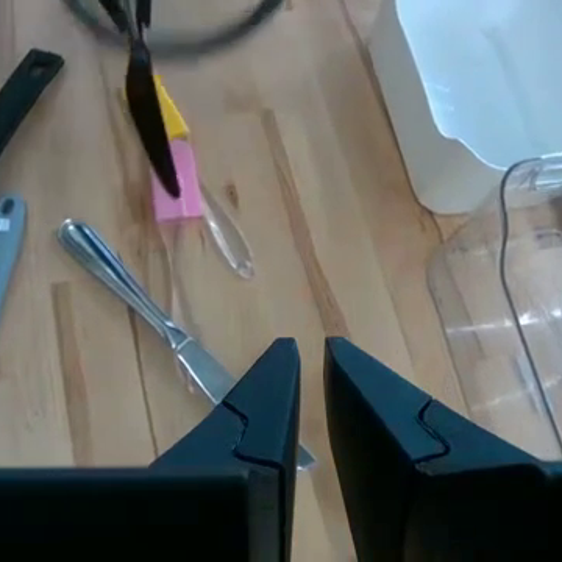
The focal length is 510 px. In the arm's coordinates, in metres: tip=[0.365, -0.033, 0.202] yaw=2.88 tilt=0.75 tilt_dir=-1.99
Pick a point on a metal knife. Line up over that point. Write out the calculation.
Metal knife: at (156, 319)
Going straight down, the gripper lands at: (237, 436)
Offset right in the image ≈ -0.052 m
Offset up in the image ≈ 0.068 m
Image right, in the arm's axes = (cos(yaw), sin(yaw)) = (cos(2.88), sin(2.88)) = (-0.966, 0.259)
Image up, in the arm's axes = (-sin(yaw), cos(yaw)) = (-0.259, -0.966)
Move = offset right × image right + offset up × image up = -0.052 × (-0.966, 0.259) + 0.068 × (-0.259, -0.966) = (0.033, -0.079) m
Goal = tip + move = (0.365, -0.033) + (0.033, -0.079) = (0.398, -0.112) m
Length of the move = √(0.033² + (-0.079)²) = 0.086 m
Lined up to begin with (within 0.02 m)? 0.086 ≥ 0.02, so no
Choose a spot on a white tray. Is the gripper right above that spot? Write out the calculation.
White tray: at (500, 96)
Going straight down, the gripper lands at: (237, 436)
Offset right in the image ≈ 0.214 m
Offset up in the image ≈ 0.275 m
Image right, in the arm's axes = (cos(yaw), sin(yaw)) = (cos(2.88), sin(2.88)) = (-0.966, 0.259)
Image up, in the arm's axes = (-sin(yaw), cos(yaw)) = (-0.259, -0.966)
Move = offset right × image right + offset up × image up = 0.214 × (-0.966, 0.259) + 0.275 × (-0.259, -0.966) = (-0.278, -0.210) m
Goal = tip + move = (0.365, -0.033) + (-0.278, -0.210) = (0.087, -0.243) m
Length of the move = √((-0.278)² + (-0.210)²) = 0.348 m
Lined up (within 0.02 m)? 0.348 ≥ 0.02, so no
